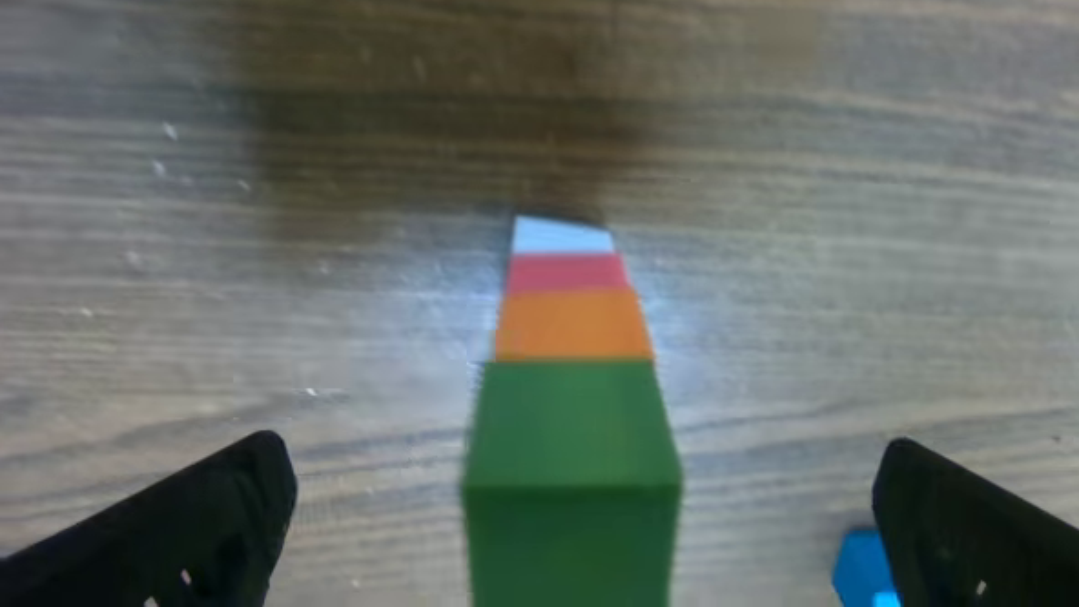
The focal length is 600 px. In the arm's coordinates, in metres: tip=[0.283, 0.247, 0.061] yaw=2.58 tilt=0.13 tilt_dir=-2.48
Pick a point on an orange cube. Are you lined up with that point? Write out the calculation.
Orange cube: at (575, 323)
Spot straight below the gripper: (574, 293)
Error right in the image ≈ -0.001 m
Error up in the image ≈ 0.022 m (as if seen from straight overhead; perspective puts the point's pixel below the landing spot)
Image right, in the arm's axes = (cos(yaw), sin(yaw)) = (cos(2.58), sin(2.58)) = (-0.846, 0.533)
Image up, in the arm's axes = (-sin(yaw), cos(yaw)) = (-0.533, -0.846)
Move = error right × image right + error up × image up = -0.001 × (-0.846, 0.533) + 0.022 × (-0.533, -0.846) = (-0.011, -0.019) m
New position = tip + move = (0.283, 0.247) + (-0.011, -0.019) = (0.272, 0.228) m
Length of the move = √((-0.011)² + (-0.019)²) = 0.022 m
Lined up (within 0.02 m)? 0.022 ≥ 0.02, so no
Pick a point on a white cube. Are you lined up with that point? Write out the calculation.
White cube: at (562, 236)
Spot straight below the gripper: (574, 293)
Error right in the image ≈ -0.003 m
Error up in the image ≈ 0.018 m
Image right, in the arm's axes = (cos(yaw), sin(yaw)) = (cos(2.58), sin(2.58)) = (-0.846, 0.533)
Image up, in the arm's axes = (-sin(yaw), cos(yaw)) = (-0.533, -0.846)
Move = error right × image right + error up × image up = -0.003 × (-0.846, 0.533) + 0.018 × (-0.533, -0.846) = (-0.007, -0.017) m
New position = tip + move = (0.283, 0.247) + (-0.007, -0.017) = (0.276, 0.230) m
Length of the move = √((-0.007)² + (-0.017)²) = 0.018 m
Lined up (within 0.02 m)? 0.018 < 0.02, so yes
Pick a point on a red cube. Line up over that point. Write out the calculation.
Red cube: at (567, 274)
Spot straight below the gripper: (574, 293)
Error right in the image ≈ -0.002 m
Error up in the image ≈ 0.022 m
Image right, in the arm's axes = (cos(yaw), sin(yaw)) = (cos(2.58), sin(2.58)) = (-0.846, 0.533)
Image up, in the arm's axes = (-sin(yaw), cos(yaw)) = (-0.533, -0.846)
Move = error right × image right + error up × image up = -0.002 × (-0.846, 0.533) + 0.022 × (-0.533, -0.846) = (-0.010, -0.020) m
New position = tip + move = (0.283, 0.247) + (-0.010, -0.020) = (0.273, 0.227) m
Length of the move = √((-0.010)² + (-0.020)²) = 0.022 m
Lined up to begin with (within 0.02 m)? 0.022 ≥ 0.02, so no
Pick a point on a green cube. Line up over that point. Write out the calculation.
Green cube: at (571, 462)
Spot straight below the gripper: (574, 293)
Error right in the image ≈ -0.001 m
Error up in the image ≈ 0.019 m (as if seen from straight overhead; perspective puts the point's pixel below the landing spot)
Image right, in the arm's axes = (cos(yaw), sin(yaw)) = (cos(2.58), sin(2.58)) = (-0.846, 0.533)
Image up, in the arm's axes = (-sin(yaw), cos(yaw)) = (-0.533, -0.846)
Move = error right × image right + error up × image up = -0.001 × (-0.846, 0.533) + 0.019 × (-0.533, -0.846) = (-0.009, -0.017) m
New position = tip + move = (0.283, 0.247) + (-0.009, -0.017) = (0.274, 0.230) m
Length of the move = √((-0.009)² + (-0.017)²) = 0.019 m
Lined up to begin with (within 0.02 m)? 0.019 < 0.02, so yes
